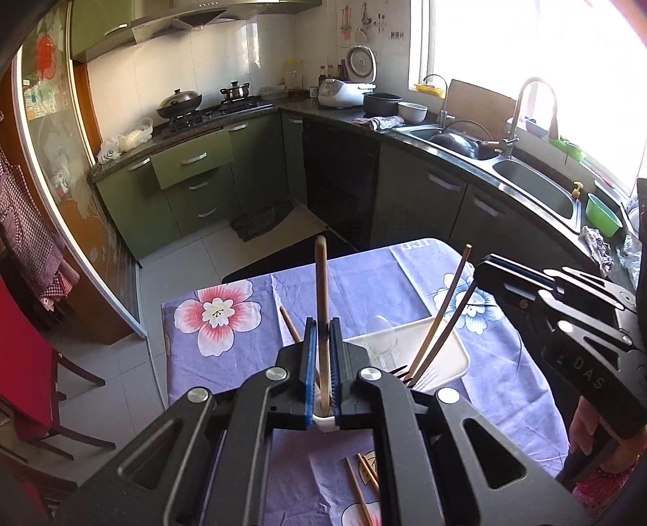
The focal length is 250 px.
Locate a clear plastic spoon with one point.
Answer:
[382,336]

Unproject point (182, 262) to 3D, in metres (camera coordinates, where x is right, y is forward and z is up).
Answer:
(-0.959, 1.532, 0.018)

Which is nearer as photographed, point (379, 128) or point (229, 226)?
point (379, 128)

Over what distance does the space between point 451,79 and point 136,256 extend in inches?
89.59

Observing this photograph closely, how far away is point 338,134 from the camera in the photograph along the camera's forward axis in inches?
42.22

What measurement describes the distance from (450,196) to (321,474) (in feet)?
2.743

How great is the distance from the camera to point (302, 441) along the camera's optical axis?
0.868 ft

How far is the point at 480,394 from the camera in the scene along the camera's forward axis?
11.20 inches

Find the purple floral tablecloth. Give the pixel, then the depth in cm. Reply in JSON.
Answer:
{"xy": [356, 283], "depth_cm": 45.0}

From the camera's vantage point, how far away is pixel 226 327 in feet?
1.279

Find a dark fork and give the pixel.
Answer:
[398, 370]

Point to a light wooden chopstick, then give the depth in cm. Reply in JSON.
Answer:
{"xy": [322, 300], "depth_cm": 12.4}

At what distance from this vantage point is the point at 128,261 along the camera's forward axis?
4.326 feet

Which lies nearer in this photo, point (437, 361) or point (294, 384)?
point (294, 384)

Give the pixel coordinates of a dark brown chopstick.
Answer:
(449, 328)

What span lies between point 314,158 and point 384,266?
1087 mm

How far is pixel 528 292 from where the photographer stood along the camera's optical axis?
101 mm

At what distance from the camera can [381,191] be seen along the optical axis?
3.412 ft

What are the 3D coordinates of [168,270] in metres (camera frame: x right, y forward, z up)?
(-1.048, 1.478, -0.040)

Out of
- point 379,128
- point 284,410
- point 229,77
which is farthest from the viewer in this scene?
point 229,77

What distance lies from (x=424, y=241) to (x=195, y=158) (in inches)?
50.55

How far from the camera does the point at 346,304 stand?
0.419 metres
